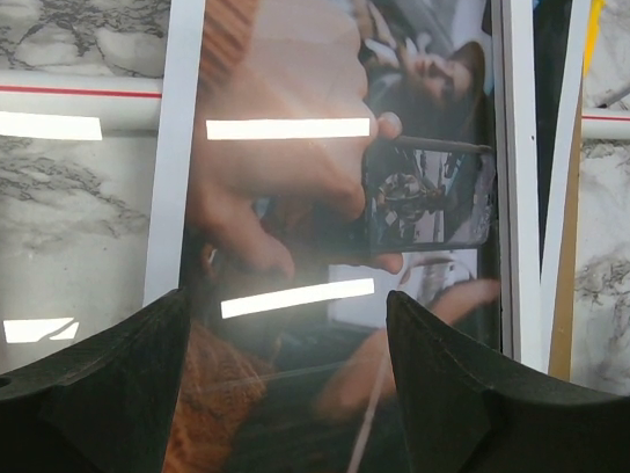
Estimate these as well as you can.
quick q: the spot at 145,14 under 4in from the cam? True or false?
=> False
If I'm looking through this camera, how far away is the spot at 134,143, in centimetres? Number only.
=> 23.9
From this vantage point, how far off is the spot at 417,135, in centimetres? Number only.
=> 28.6
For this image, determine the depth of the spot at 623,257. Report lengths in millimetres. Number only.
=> 415
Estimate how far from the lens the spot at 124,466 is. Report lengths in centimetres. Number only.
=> 9.4
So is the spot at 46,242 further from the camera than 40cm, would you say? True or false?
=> False
